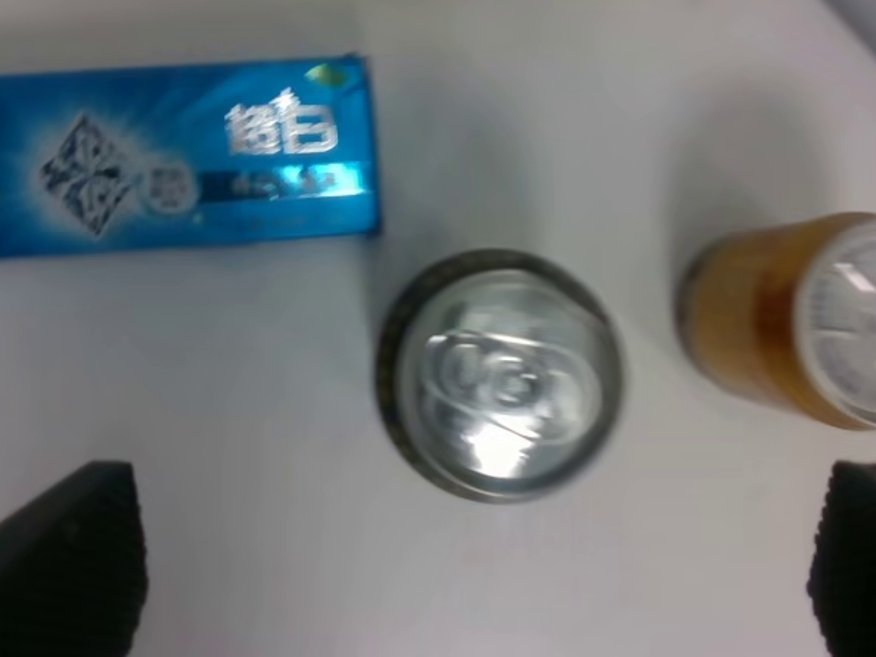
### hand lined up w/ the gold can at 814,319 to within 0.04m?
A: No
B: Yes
A

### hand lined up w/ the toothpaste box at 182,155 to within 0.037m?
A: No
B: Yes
A

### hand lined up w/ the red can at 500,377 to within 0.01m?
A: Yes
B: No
B

